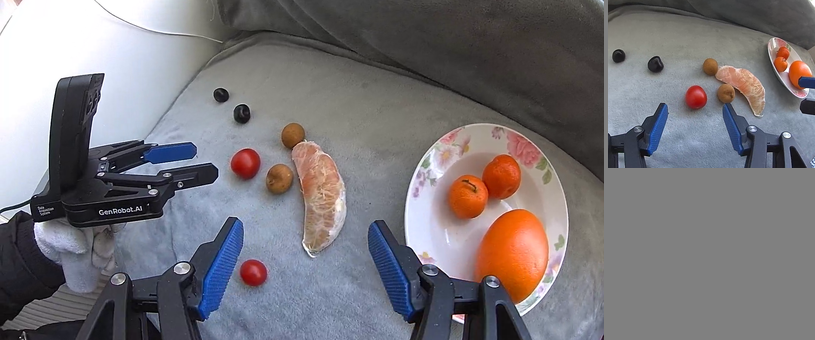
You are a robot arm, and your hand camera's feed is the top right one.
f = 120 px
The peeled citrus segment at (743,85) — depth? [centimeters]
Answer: 18.7
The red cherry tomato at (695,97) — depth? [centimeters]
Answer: 14.9
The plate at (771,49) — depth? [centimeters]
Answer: 25.8
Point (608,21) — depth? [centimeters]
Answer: 16.0
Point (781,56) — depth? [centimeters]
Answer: 25.9
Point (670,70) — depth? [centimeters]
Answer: 17.2
